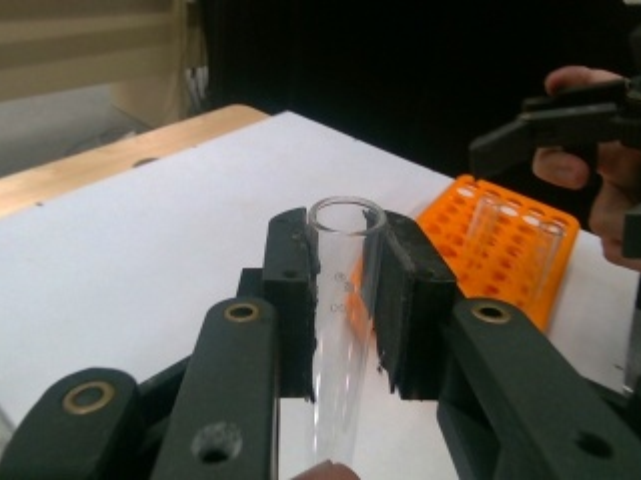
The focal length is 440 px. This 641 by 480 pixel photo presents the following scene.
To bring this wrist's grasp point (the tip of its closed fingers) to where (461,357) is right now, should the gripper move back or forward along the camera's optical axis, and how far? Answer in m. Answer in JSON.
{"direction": "back", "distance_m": 0.043}

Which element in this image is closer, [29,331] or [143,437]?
[143,437]

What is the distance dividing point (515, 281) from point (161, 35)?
67.62 inches

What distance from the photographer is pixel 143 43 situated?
1600mm

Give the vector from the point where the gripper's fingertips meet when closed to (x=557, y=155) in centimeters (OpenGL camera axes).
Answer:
(13.8, 5.7, -15.3)

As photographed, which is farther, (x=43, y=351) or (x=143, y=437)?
(x=43, y=351)

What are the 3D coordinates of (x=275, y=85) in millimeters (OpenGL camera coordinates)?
(-154, 523, -1451)

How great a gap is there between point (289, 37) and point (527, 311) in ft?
4.231

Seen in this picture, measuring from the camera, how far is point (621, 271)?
464 mm

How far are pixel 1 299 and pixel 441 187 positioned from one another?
0.475m

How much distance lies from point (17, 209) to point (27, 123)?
1774mm

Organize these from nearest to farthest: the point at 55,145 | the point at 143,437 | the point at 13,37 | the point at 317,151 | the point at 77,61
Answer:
the point at 143,437
the point at 317,151
the point at 13,37
the point at 77,61
the point at 55,145

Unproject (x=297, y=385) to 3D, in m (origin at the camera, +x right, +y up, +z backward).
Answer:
(-0.004, -0.027, -0.082)

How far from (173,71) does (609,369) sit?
5.921 ft

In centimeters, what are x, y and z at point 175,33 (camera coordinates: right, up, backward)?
(-57.8, 82.4, -167.7)

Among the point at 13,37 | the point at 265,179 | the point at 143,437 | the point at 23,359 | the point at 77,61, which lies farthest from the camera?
the point at 77,61

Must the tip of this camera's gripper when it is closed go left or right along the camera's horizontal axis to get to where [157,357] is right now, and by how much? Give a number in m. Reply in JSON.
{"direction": "left", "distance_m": 0.115}

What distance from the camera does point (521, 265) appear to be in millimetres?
365

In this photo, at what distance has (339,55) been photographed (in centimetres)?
127.3

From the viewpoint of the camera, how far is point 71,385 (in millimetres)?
58

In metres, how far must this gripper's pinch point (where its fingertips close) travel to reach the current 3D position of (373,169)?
0.468

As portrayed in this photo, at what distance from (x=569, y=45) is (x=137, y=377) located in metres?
1.022

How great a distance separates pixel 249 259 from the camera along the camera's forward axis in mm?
385

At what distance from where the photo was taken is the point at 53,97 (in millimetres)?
2018

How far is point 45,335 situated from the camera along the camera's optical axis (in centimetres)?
28.5

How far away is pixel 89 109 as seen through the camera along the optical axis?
6.593 ft

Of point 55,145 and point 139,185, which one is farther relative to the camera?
point 55,145
